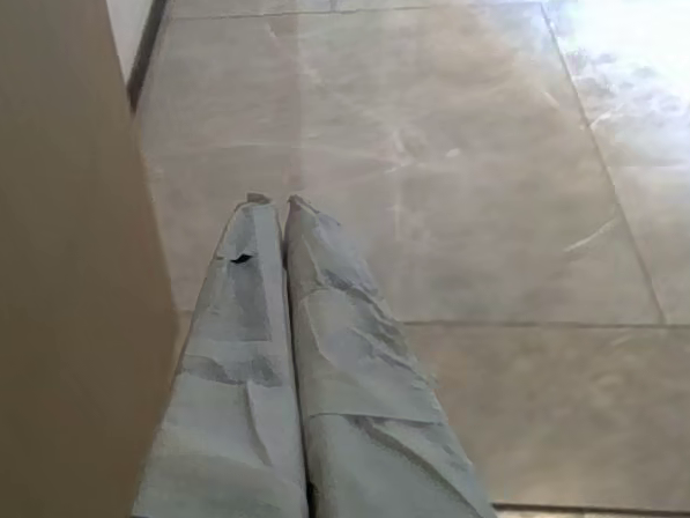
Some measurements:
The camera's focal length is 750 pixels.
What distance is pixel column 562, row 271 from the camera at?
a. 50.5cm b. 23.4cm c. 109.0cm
c
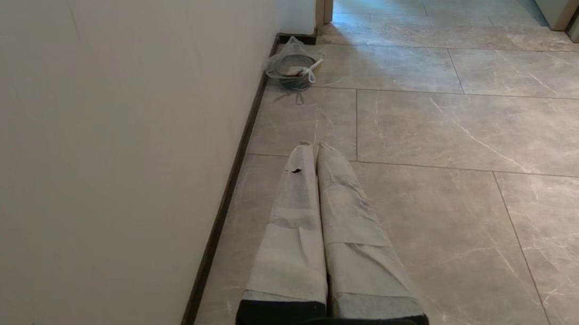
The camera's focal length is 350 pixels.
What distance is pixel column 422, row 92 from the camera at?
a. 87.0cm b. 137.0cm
b
